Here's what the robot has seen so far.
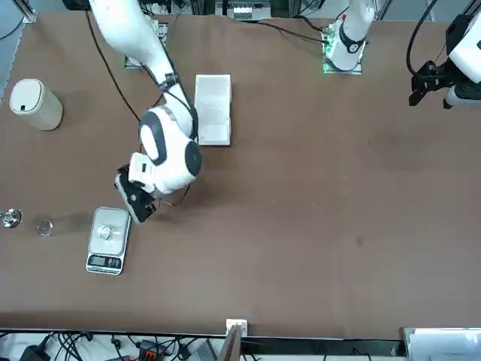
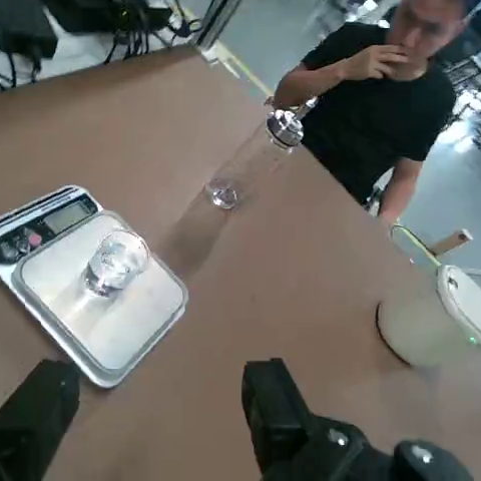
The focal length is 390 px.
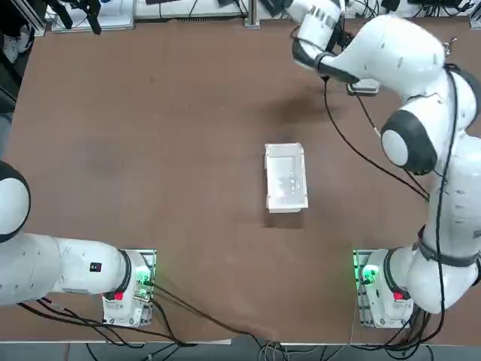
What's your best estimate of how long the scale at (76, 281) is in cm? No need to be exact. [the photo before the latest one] 20
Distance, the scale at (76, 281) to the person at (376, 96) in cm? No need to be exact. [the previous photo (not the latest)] 118
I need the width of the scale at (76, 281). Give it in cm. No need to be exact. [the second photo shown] 13
